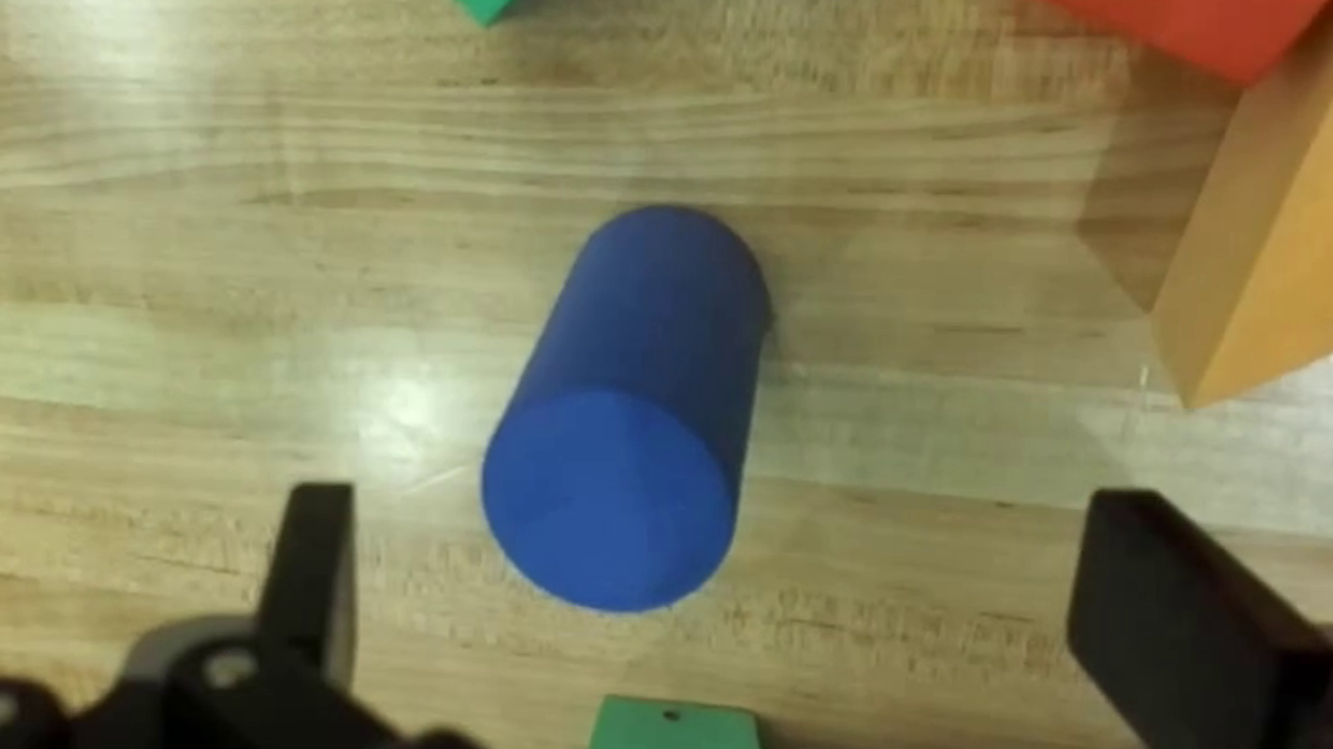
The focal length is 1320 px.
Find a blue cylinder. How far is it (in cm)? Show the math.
Pixel: (615, 456)
Edge pixels: (518, 388), (747, 426)
Size in pixels = √((747 − 518)² + (426 − 388)²) = 232 px
Real size ≈ 3.5 cm
Distance = focal length × real size / size in pixels = 1320 × 3.5 / 232 = 19.9 cm
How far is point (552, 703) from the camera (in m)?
0.313
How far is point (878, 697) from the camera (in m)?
0.288
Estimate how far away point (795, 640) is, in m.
0.287
